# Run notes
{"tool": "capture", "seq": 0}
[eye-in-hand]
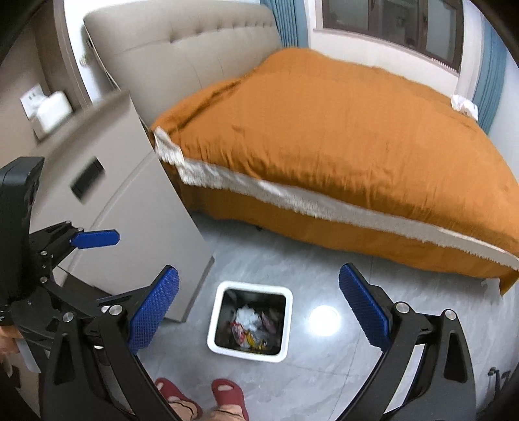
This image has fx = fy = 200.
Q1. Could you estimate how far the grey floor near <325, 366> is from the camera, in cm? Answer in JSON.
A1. {"value_cm": 56.6}

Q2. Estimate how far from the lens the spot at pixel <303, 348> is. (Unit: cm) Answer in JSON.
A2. {"value_cm": 62.6}

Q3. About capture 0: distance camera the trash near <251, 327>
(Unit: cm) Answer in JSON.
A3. {"value_cm": 66.5}

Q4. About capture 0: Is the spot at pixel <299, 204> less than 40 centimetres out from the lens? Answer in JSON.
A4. {"value": false}

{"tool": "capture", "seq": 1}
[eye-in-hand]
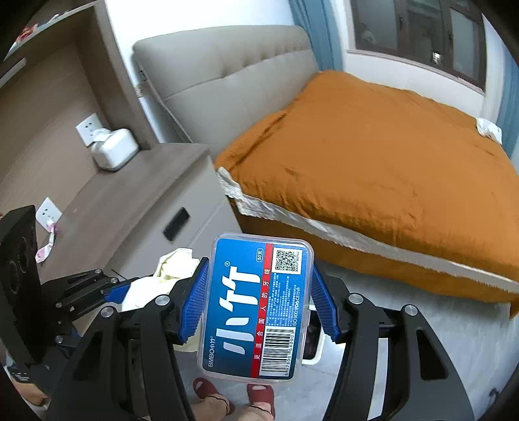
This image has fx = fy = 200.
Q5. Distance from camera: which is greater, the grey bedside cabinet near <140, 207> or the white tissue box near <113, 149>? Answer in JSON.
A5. {"value": "white tissue box"}

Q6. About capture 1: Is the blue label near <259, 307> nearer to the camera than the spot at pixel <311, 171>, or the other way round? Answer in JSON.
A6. {"value": "blue label near <259, 307>"}

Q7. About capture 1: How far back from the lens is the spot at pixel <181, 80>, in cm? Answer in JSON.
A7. {"value_cm": 54.4}

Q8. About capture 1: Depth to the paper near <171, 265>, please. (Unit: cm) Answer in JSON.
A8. {"value_cm": 14.2}

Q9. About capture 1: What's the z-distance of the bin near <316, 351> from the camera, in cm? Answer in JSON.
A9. {"value_cm": 50.4}

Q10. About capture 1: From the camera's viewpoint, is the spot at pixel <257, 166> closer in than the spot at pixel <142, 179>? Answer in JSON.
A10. {"value": false}

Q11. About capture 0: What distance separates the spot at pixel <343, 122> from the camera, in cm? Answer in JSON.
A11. {"value_cm": 58.3}

